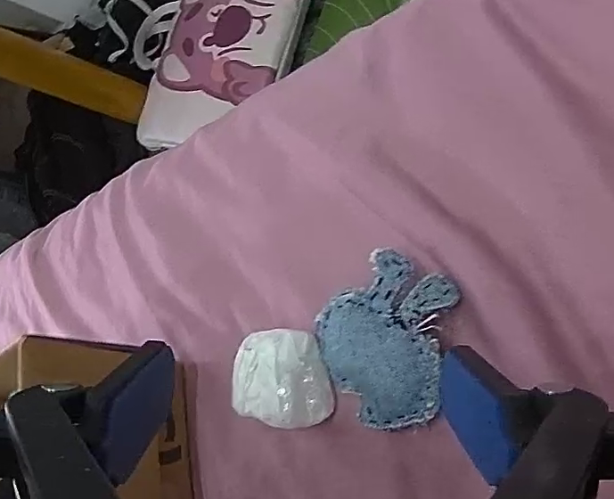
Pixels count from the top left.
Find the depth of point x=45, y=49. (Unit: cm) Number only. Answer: 100.6
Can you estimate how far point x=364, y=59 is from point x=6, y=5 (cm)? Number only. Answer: 146.8
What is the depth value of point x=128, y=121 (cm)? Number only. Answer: 115.5
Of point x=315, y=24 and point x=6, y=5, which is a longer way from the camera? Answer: point x=6, y=5
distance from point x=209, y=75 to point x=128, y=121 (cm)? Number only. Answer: 22.5
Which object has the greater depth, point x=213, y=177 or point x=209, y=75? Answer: point x=209, y=75
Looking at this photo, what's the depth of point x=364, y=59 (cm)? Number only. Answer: 30.6
